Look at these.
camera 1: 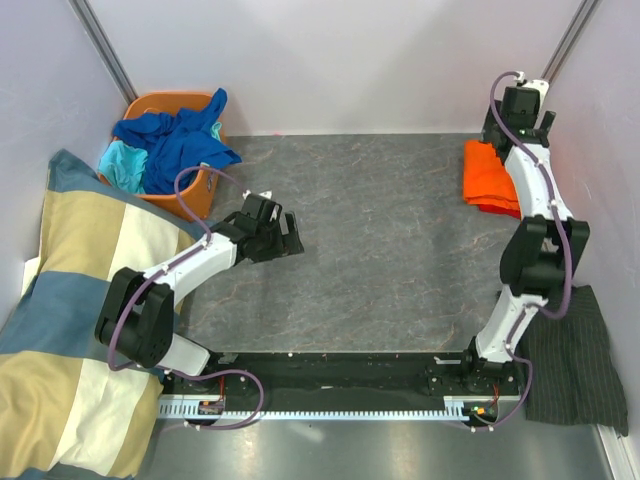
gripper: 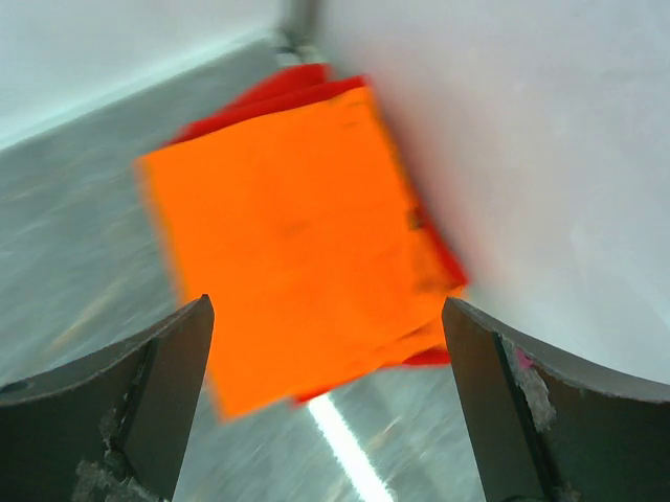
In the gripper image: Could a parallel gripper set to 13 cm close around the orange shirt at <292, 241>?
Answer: No.
